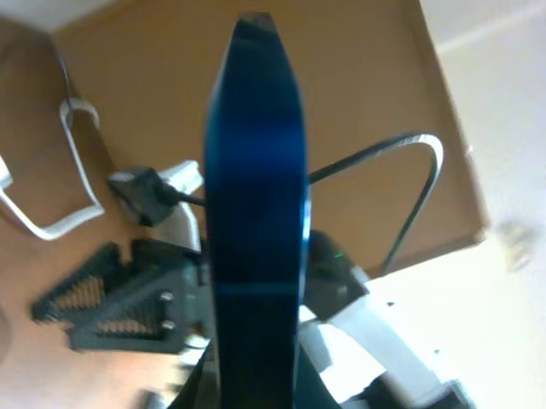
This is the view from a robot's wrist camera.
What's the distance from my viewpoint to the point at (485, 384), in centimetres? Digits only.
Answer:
230.4
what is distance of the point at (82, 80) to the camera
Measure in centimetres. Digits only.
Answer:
90.6
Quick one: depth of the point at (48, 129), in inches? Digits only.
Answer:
27.9
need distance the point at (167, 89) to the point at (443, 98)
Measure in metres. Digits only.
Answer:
0.631
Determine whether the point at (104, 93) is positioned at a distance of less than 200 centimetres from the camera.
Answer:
Yep.
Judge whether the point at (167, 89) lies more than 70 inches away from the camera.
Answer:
Nope.
